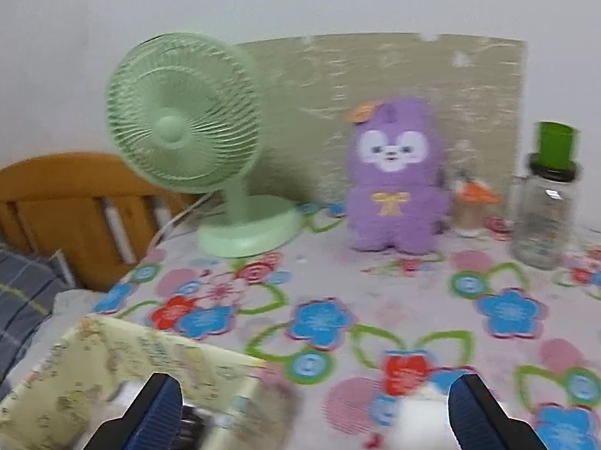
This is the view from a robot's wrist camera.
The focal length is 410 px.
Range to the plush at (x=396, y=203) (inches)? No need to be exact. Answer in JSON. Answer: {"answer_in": 20}
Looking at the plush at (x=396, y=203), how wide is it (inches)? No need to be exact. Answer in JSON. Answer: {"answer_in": 5}
